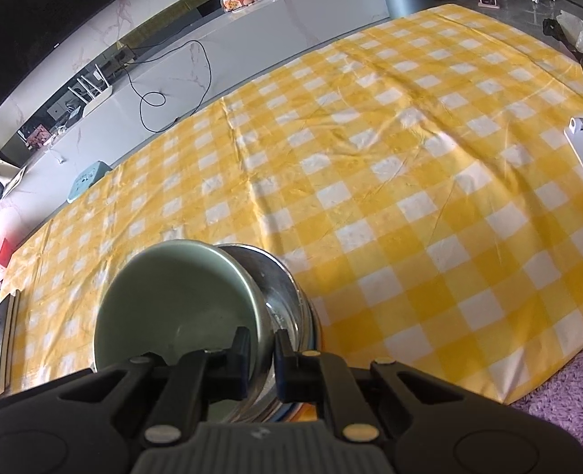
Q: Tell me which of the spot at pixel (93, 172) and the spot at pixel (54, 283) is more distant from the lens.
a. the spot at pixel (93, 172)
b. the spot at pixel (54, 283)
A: a
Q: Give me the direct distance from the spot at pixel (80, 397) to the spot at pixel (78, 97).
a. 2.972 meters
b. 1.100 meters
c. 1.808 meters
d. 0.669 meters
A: c
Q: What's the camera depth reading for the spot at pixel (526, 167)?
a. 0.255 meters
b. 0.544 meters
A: a
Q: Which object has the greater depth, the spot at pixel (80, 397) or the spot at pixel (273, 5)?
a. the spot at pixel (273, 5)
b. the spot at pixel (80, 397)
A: a
